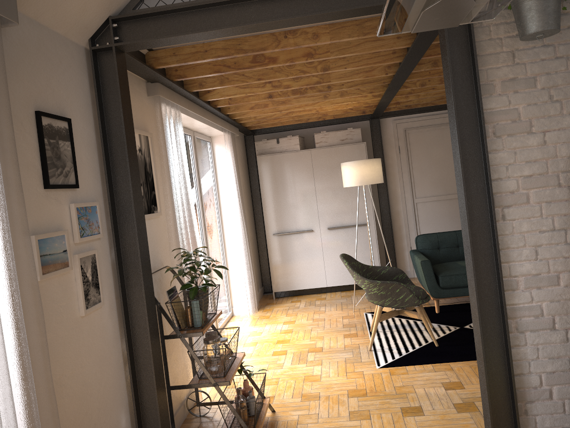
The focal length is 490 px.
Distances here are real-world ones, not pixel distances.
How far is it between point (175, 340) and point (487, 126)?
245 centimetres

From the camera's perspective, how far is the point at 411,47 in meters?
3.36

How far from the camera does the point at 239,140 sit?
6.84 meters

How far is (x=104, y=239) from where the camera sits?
2589mm

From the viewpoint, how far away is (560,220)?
2.48 meters

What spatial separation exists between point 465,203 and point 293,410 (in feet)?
6.20

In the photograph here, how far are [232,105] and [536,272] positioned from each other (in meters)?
3.62

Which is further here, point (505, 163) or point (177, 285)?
point (177, 285)

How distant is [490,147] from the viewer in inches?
98.6

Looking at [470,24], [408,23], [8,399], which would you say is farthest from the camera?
[470,24]

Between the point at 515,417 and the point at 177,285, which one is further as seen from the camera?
the point at 177,285

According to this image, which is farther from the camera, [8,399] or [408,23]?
[8,399]

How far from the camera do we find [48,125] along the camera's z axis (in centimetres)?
218

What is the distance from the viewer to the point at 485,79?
2502 millimetres

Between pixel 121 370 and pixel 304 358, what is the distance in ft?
6.83

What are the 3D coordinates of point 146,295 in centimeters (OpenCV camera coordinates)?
(-73, 54, 262)

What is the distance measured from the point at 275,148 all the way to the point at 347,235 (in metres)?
1.56

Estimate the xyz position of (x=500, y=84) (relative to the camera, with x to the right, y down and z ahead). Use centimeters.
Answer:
(109, -55, 249)

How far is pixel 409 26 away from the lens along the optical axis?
3.62 ft

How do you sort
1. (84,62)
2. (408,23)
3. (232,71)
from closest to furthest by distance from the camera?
(408,23)
(84,62)
(232,71)

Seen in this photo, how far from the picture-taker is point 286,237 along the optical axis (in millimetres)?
6797

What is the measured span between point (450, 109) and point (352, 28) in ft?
3.04

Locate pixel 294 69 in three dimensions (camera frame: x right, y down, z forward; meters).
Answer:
(0.07, -0.98, 3.91)
